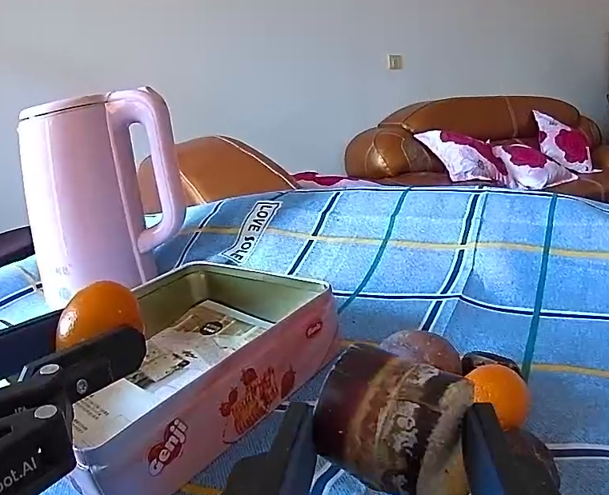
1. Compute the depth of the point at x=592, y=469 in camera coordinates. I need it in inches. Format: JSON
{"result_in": 7.1}
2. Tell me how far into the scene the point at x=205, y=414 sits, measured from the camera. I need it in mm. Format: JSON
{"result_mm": 235}
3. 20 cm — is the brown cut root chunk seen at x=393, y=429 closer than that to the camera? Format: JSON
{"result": true}
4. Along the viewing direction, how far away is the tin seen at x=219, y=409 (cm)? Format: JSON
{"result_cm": 24.3}
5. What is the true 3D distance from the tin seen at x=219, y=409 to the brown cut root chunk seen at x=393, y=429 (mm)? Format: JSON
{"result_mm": 162}
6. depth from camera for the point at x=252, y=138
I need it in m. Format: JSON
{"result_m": 2.497}
